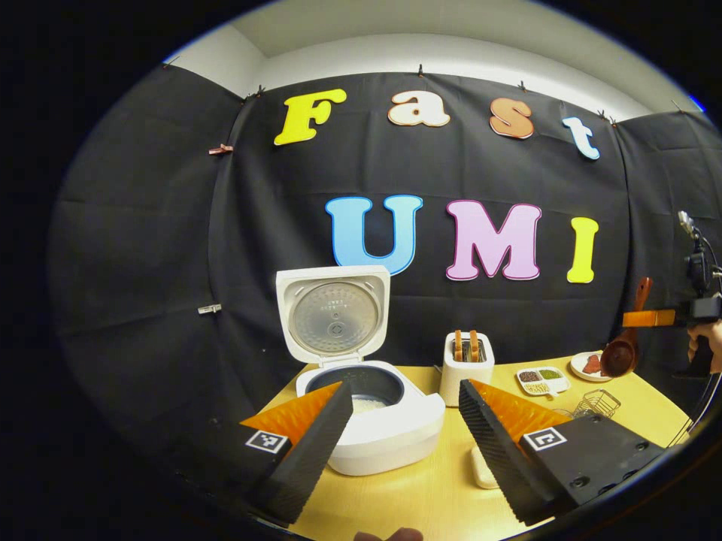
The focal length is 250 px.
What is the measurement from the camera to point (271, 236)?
0.844 metres

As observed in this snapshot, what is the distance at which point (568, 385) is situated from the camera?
41.6 centimetres

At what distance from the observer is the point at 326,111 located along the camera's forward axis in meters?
0.756

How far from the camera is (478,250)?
2.375ft

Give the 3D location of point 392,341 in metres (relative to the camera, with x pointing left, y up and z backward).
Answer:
(-0.108, -0.287, -0.814)

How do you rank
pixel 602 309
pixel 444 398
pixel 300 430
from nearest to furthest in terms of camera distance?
pixel 300 430, pixel 444 398, pixel 602 309

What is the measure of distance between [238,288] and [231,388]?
0.507m

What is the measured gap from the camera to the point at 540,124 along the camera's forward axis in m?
0.589

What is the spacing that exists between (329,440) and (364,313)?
43.7 centimetres

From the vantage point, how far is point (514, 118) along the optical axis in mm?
622

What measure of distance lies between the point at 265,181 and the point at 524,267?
39.97 inches

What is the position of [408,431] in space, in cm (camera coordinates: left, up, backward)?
(-5.6, -25.9, -26.3)

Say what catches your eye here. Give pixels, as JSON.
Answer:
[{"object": "small wire basket", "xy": [597, 404]}]

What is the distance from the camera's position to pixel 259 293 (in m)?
0.879

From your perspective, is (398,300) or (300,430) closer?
(300,430)

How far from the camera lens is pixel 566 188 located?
608mm

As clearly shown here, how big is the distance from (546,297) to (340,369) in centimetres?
74.8

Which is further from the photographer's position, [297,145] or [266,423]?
[297,145]
